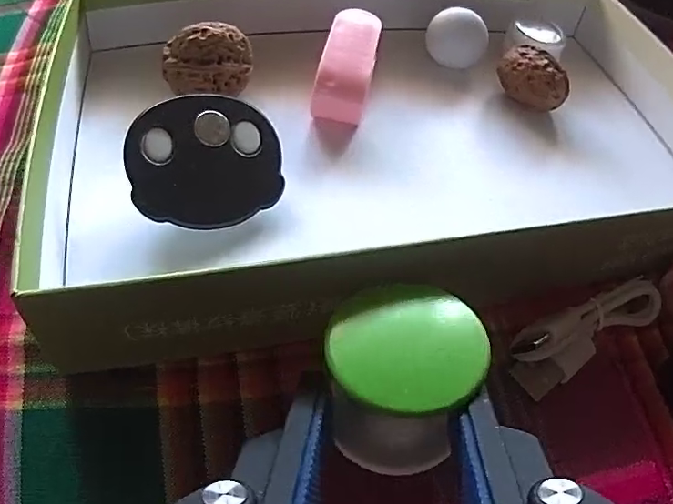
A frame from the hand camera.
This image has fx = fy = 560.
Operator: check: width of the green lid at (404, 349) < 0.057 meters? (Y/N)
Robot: Y
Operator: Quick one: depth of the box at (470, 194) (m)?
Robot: Its depth is about 0.186 meters.
